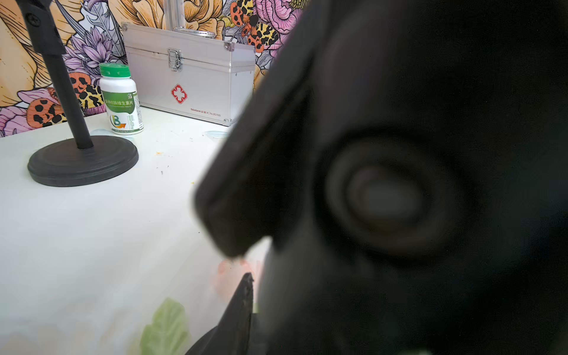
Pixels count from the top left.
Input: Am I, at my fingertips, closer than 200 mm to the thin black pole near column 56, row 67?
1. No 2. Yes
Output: 1
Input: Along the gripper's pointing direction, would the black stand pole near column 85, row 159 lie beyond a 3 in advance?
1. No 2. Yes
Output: 2
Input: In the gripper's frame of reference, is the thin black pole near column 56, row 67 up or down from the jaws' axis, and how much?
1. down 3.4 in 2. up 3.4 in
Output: 2
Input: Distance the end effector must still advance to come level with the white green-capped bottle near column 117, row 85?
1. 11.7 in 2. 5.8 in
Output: 1
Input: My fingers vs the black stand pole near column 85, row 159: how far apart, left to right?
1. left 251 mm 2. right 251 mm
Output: 1
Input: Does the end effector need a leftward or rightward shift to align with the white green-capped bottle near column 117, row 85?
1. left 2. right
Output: 1
